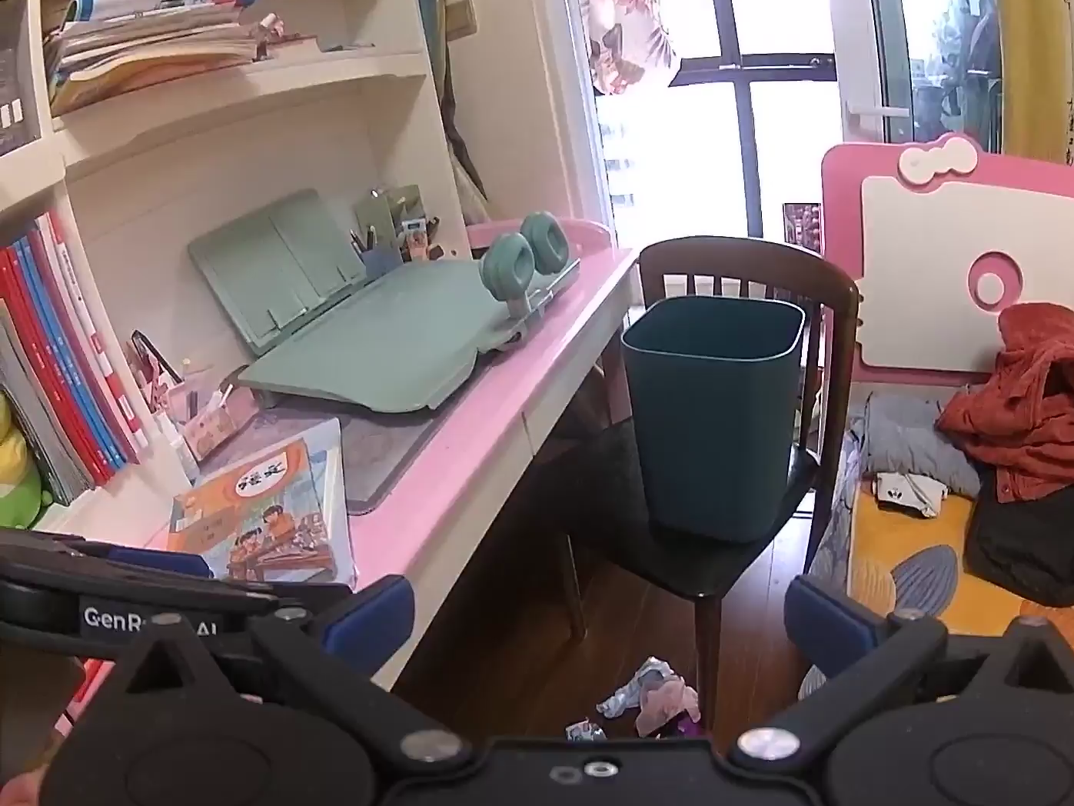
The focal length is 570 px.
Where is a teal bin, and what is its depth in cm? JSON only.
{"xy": [711, 365], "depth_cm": 63.5}
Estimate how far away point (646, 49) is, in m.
1.816
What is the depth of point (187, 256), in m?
0.674
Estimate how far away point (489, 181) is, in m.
1.155
